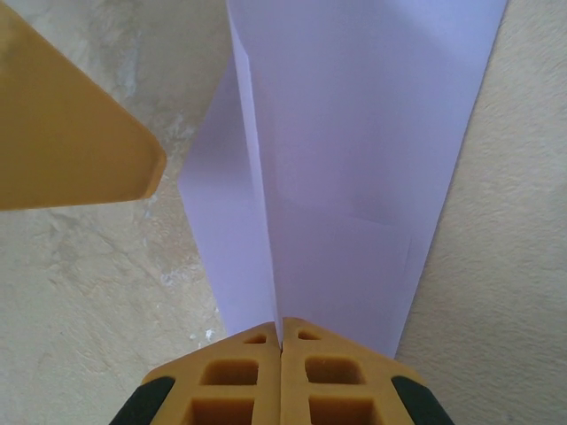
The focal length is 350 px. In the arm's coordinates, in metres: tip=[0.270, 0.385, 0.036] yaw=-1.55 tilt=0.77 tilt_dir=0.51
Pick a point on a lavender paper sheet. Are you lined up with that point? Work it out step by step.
Lavender paper sheet: at (317, 172)
Spot straight below the gripper: (313, 325)
Gap right in the image ~ 0.003 m
Gap up in the image ~ 0.052 m
Image right, in the arm's axes = (cos(yaw), sin(yaw)) = (cos(-1.55), sin(-1.55)) = (0.021, -1.000)
Image up, in the arm's axes = (-sin(yaw), cos(yaw)) = (1.000, 0.021)
Move = gap right * image right + gap up * image up = 0.003 * (0.021, -1.000) + 0.052 * (1.000, 0.021) = (0.052, -0.002) m
New position = tip + move = (0.270, 0.385) + (0.052, -0.002) = (0.322, 0.383) m
Distance to move = sqrt(0.052**2 + (-0.002)**2) = 0.052 m
Lined up (within 0.02 m)? 0.052 >= 0.02, so no
